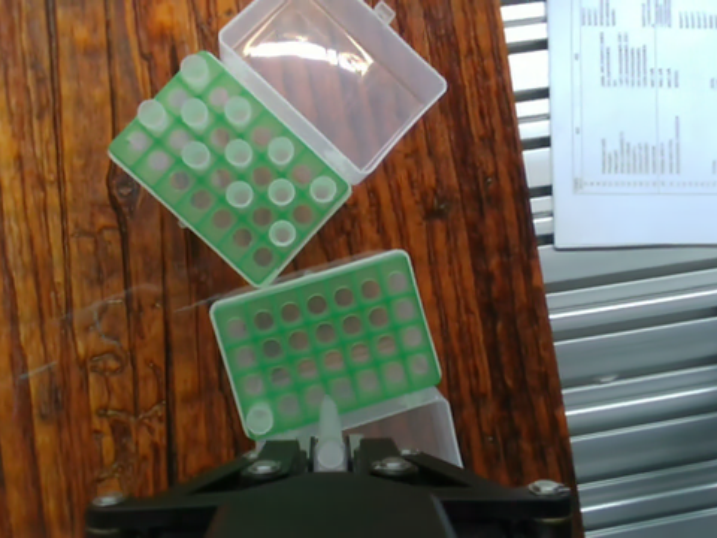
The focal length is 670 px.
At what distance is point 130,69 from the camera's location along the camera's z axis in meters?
0.525

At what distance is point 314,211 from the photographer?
403 mm

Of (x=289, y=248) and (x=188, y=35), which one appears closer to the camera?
(x=289, y=248)

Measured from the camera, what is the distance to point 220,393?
53.1 centimetres

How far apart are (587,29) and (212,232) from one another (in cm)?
36.6

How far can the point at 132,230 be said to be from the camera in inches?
20.70

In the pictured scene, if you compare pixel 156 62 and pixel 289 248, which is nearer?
pixel 289 248

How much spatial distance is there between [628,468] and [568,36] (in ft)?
1.180

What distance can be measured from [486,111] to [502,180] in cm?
5.8

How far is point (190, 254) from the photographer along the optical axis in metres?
0.530

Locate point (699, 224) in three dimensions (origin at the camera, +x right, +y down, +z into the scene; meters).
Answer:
(0.284, -0.037, 0.572)

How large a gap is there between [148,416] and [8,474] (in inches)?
4.44

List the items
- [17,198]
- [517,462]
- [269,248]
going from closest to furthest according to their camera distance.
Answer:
[269,248] < [17,198] < [517,462]

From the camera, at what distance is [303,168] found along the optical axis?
1.318 feet

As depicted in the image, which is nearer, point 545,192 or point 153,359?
point 153,359

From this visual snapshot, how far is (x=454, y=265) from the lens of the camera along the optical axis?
0.551 metres

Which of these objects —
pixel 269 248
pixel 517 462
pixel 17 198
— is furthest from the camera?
pixel 517 462

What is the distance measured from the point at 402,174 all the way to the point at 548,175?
122mm

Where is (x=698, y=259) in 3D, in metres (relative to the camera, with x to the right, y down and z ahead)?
(0.284, -0.008, 0.574)

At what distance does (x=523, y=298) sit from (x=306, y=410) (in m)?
0.234

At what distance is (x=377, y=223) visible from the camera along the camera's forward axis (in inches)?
21.47

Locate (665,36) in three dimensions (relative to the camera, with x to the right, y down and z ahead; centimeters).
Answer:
(25.5, -19.3, 57.0)

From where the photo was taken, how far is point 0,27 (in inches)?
20.33
